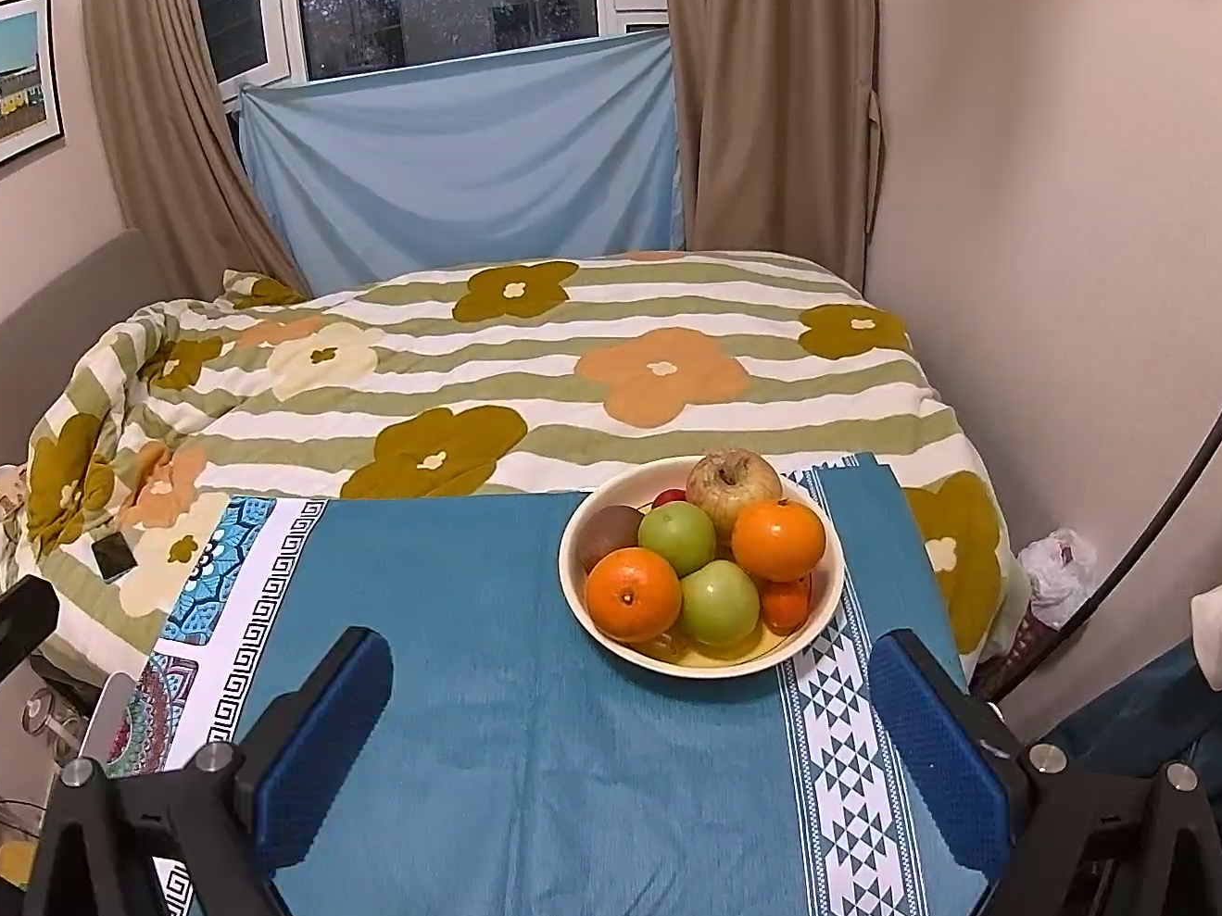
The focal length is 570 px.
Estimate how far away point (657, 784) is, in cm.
29.8
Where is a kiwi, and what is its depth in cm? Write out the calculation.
Location: (611, 528)
Edge pixels: (575, 551), (641, 514)
Size in the image = √((641 - 575)² + (551 - 514)²) = 76 px
Physical size ≈ 5.4 cm
Depth = focal length × physical size / size in the image = 570 × 5.4 / 76 = 40.5 cm
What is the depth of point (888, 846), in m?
0.251
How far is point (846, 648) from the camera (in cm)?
35.8
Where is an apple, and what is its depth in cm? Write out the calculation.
Location: (678, 533)
Edge pixels: (650, 512), (711, 559)
Size in the image = √((711 - 650)² + (559 - 512)²) = 77 px
Physical size ≈ 5.1 cm
Depth = focal length × physical size / size in the image = 570 × 5.1 / 77 = 37.8 cm
